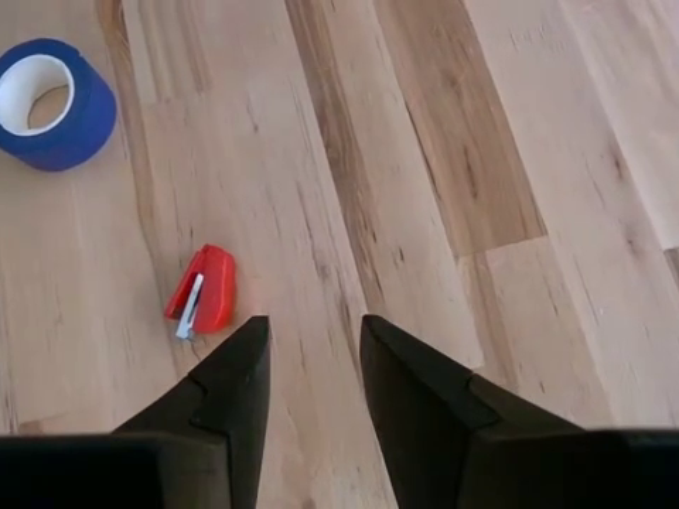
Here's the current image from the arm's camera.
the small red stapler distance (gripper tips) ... 0.11 metres
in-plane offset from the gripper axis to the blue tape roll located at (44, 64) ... 0.13 metres left, 0.07 metres up
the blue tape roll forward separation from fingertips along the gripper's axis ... 0.15 metres
